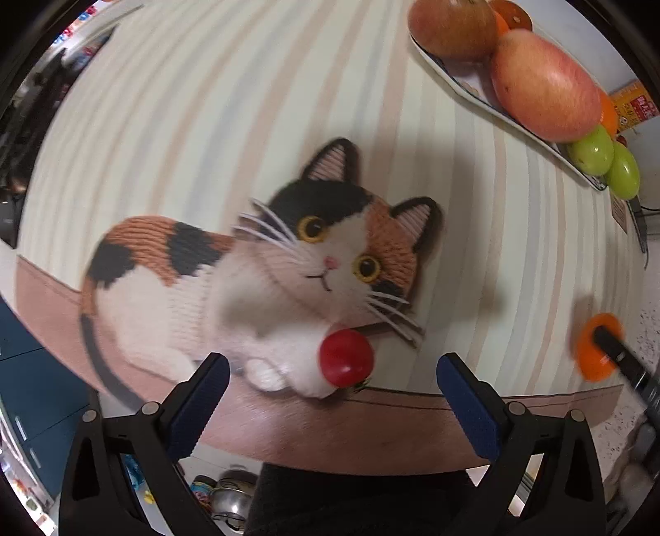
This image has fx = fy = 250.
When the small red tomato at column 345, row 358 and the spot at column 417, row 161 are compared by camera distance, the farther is the spot at column 417, row 161.
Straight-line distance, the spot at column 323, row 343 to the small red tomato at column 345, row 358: 0.016 m.
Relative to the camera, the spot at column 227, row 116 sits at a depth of 0.142 m.
